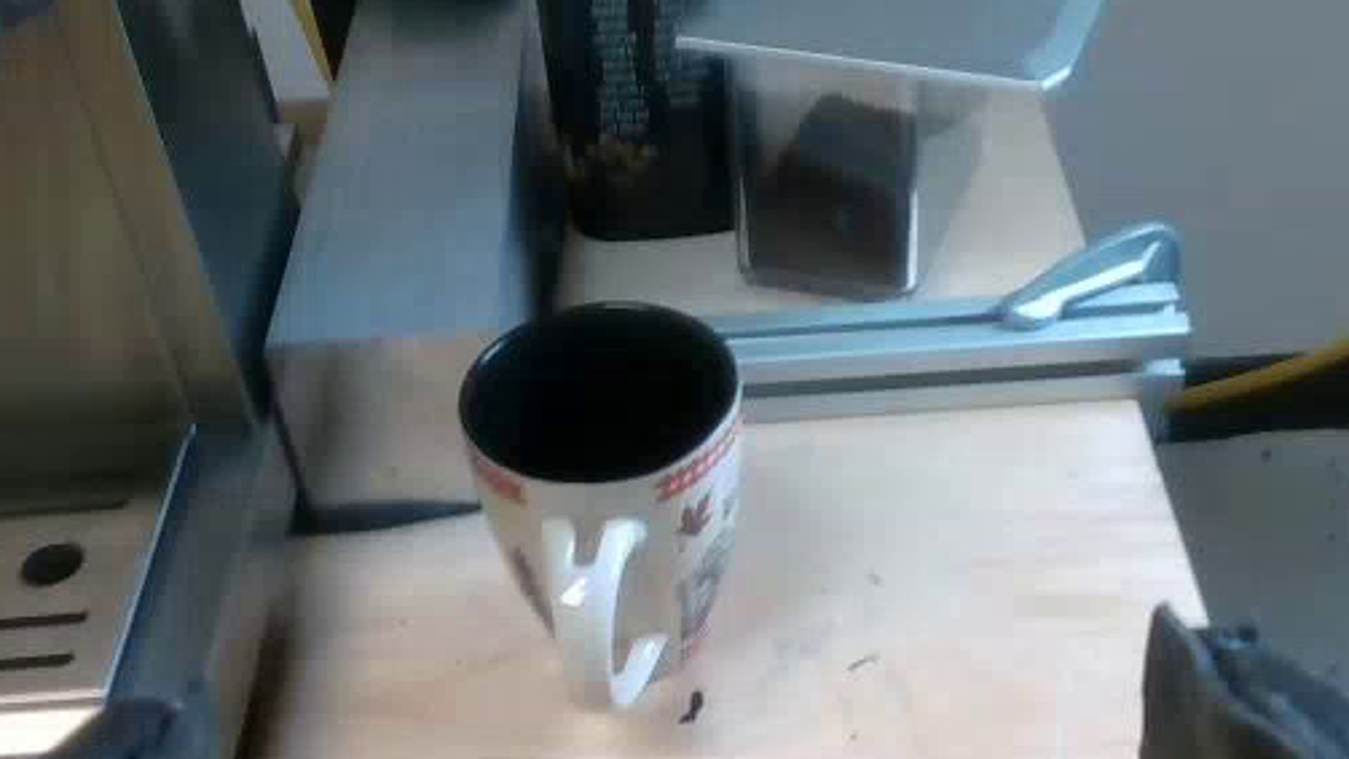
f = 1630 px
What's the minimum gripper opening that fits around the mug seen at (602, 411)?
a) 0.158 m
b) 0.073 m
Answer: b
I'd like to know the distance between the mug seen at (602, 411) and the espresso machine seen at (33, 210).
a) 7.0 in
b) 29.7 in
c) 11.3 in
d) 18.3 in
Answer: a
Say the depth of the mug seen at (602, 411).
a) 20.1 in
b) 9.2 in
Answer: a
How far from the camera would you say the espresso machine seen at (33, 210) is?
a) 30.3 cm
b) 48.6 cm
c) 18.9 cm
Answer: b
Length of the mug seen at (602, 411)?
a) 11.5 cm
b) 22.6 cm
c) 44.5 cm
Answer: a
